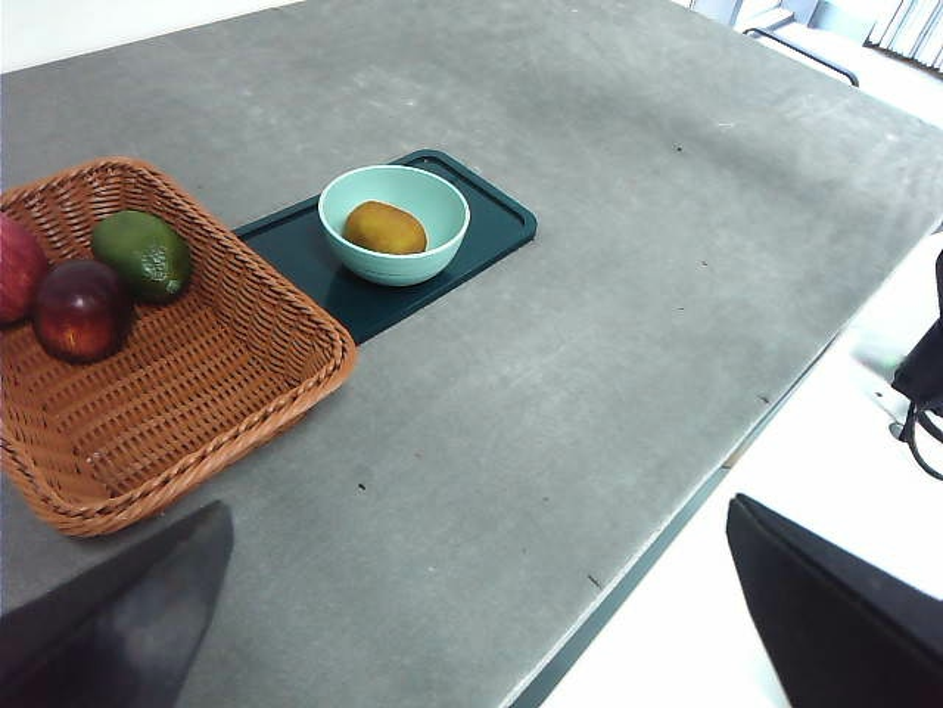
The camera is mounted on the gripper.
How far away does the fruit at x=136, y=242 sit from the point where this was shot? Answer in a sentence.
Relative to the camera, the fruit at x=136, y=242 sits at a depth of 46.9cm.
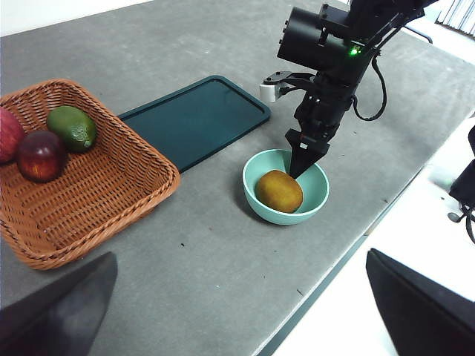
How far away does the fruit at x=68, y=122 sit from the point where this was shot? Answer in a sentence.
Relative to the camera, the fruit at x=68, y=122 sits at a depth of 47.0cm.
